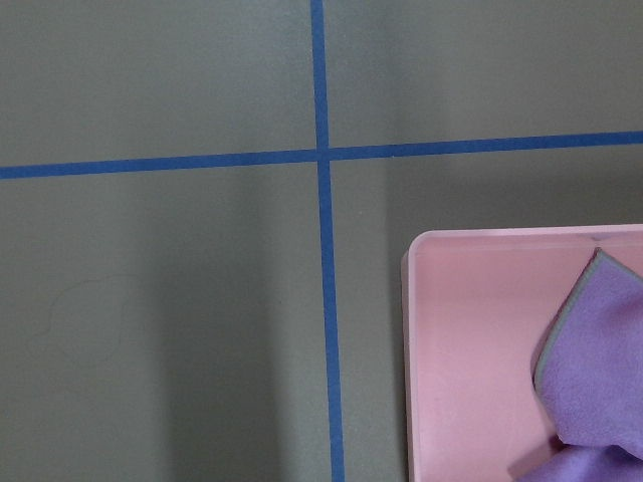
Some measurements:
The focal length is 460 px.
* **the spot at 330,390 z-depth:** 36.9 cm
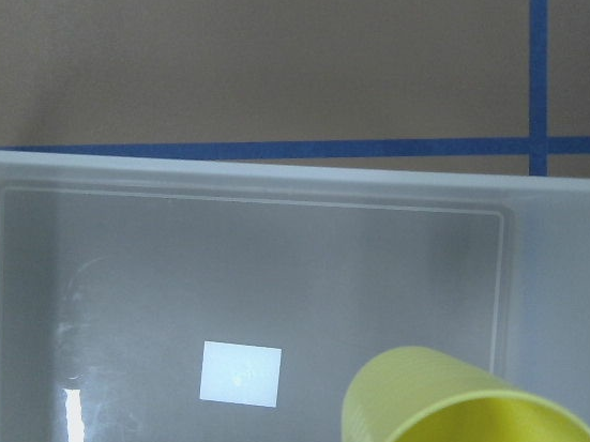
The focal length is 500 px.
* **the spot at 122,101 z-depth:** 28.8 cm
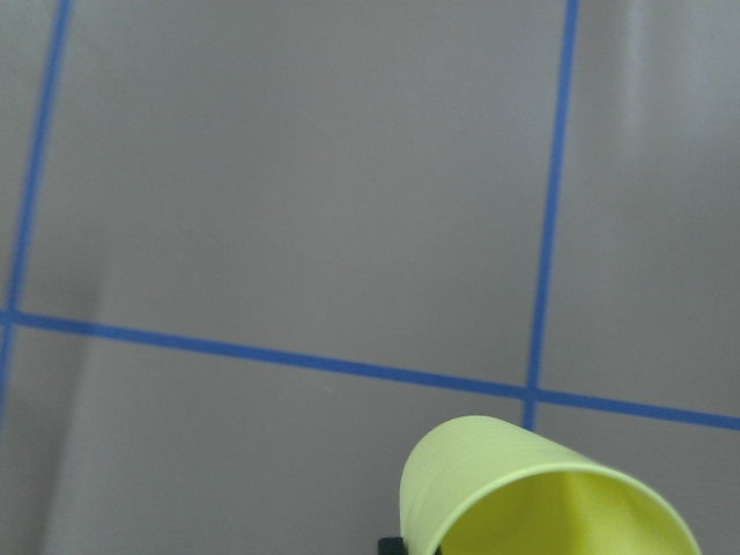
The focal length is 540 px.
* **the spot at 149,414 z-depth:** 40.2 cm
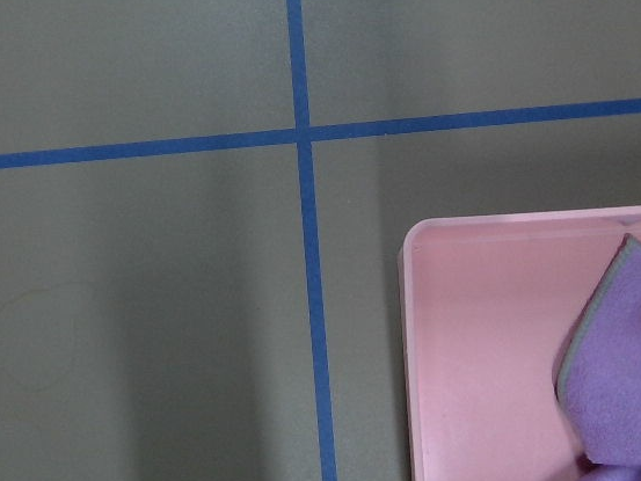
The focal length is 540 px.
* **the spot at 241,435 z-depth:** 36.6 cm
